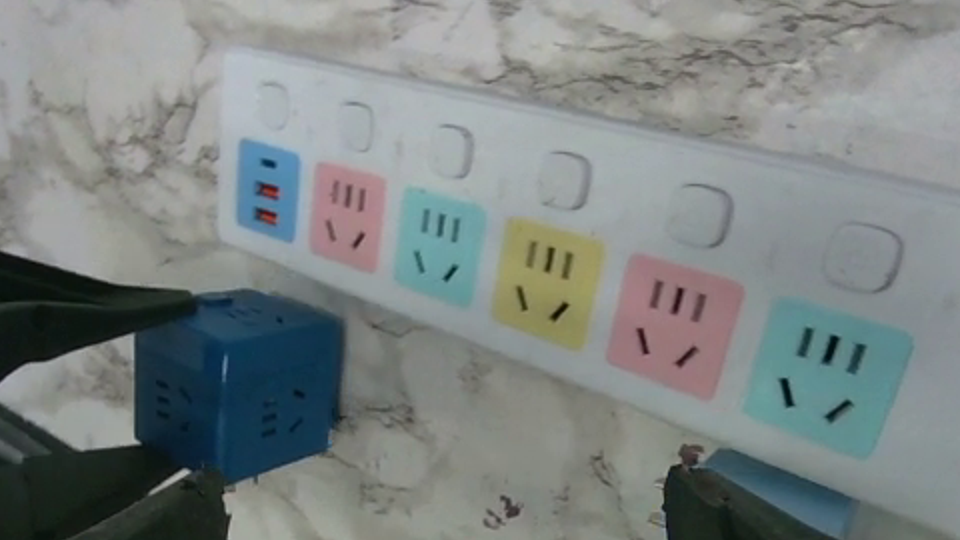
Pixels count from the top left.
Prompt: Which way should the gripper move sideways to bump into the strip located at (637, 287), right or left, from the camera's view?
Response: right

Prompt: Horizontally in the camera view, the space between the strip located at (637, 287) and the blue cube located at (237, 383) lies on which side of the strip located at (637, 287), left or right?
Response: left

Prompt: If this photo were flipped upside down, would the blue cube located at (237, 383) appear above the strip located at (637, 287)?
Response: yes

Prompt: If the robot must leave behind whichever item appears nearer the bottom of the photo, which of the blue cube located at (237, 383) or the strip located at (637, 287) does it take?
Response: the strip

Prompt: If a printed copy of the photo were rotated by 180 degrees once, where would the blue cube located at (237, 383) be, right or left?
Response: right

